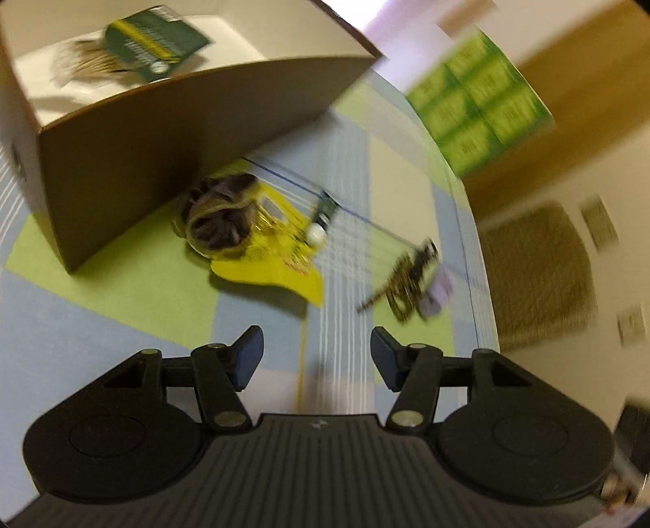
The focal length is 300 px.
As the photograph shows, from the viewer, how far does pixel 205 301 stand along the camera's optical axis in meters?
0.19

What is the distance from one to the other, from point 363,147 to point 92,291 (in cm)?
36.3

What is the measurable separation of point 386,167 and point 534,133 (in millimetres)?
368

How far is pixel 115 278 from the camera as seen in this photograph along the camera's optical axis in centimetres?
15.3

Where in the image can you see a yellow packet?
[276, 260]

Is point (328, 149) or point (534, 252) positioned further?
point (534, 252)

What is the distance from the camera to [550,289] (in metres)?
0.69

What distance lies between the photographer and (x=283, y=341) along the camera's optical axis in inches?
8.28

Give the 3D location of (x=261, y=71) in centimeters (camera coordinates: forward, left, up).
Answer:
(13.2, 3.0, 9.6)

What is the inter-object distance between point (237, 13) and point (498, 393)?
0.48m

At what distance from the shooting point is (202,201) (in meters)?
0.17

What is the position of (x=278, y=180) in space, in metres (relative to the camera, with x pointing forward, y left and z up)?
(0.272, 0.038, 0.071)

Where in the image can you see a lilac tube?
(437, 296)

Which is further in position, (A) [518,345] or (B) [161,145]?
(A) [518,345]

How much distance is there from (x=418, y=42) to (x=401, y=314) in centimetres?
109.3

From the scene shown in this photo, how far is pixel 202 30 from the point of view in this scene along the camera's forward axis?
288 mm

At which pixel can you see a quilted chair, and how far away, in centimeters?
(536, 267), 75.3 centimeters

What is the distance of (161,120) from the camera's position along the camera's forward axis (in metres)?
0.10

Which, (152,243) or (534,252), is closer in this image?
(152,243)

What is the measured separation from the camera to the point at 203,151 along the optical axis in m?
0.17

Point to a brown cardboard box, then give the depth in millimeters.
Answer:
(170,134), 121 millimeters

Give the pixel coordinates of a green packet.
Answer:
(159, 44)

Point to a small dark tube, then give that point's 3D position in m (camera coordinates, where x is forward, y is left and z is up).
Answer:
[322, 217], at (0.281, -0.004, 0.038)
